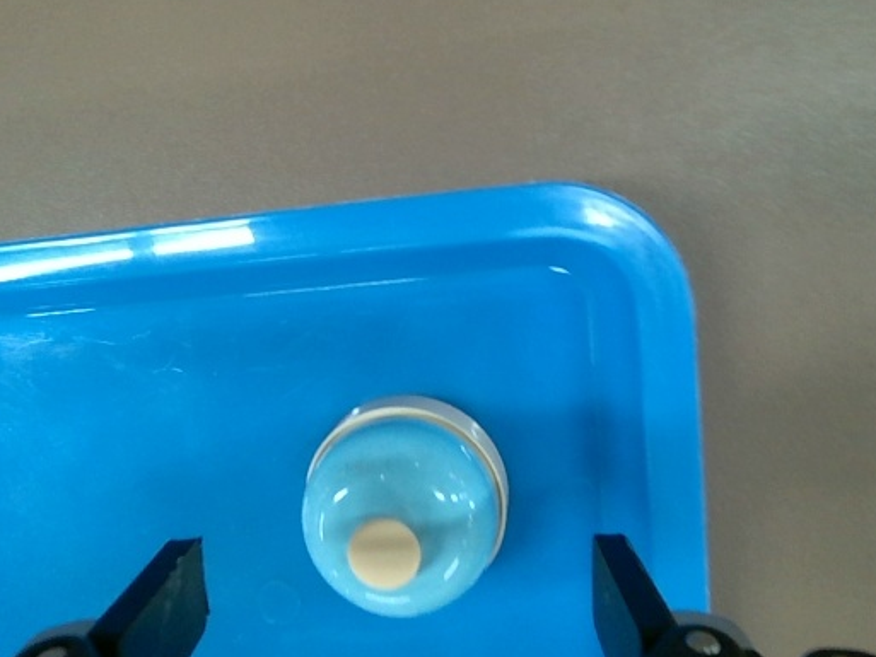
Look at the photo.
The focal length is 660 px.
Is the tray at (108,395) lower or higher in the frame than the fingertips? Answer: Higher.
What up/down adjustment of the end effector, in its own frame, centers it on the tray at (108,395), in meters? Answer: 0.022 up
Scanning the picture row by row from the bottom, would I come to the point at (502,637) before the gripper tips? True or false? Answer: True.
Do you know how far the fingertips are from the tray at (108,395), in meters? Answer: 0.125
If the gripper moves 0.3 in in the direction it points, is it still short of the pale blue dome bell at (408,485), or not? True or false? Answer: True.
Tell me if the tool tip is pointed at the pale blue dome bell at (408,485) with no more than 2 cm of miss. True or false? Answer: True.
